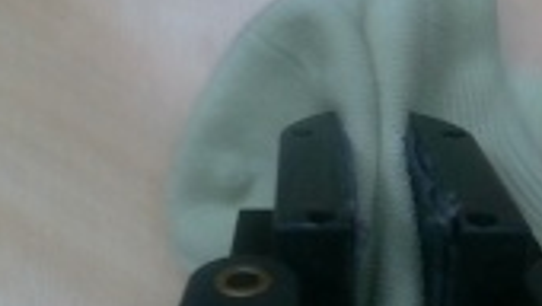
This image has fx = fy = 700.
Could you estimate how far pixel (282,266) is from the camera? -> Depth: 0.072 meters.
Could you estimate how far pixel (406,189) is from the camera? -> Depth: 0.095 meters.
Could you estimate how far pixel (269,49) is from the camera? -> Depth: 0.118 meters.
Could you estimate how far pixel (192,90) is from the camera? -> Depth: 0.138 meters.
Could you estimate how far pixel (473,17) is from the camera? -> Depth: 0.115 meters.
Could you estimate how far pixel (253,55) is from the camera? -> Depth: 0.117 meters.
